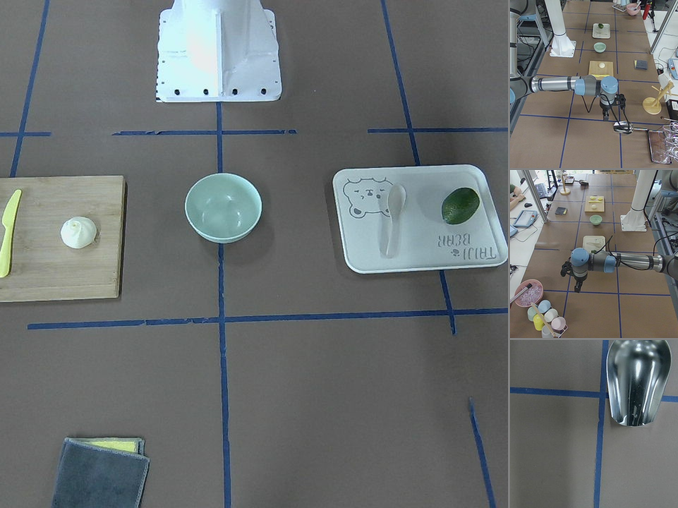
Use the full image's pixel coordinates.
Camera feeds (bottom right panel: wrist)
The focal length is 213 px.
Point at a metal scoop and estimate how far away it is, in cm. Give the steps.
Position in the image: (638, 377)
Opposite edges: (606, 372), (669, 372)
Size in pixels = 669 - 606 = 63 px
True size: about 9.4 cm
Distance = focal length * true size / size in pixels = 213 * 9.4 / 63 = 31.8 cm
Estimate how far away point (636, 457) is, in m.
0.358
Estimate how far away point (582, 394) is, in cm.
35.4
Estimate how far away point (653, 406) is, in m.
0.332
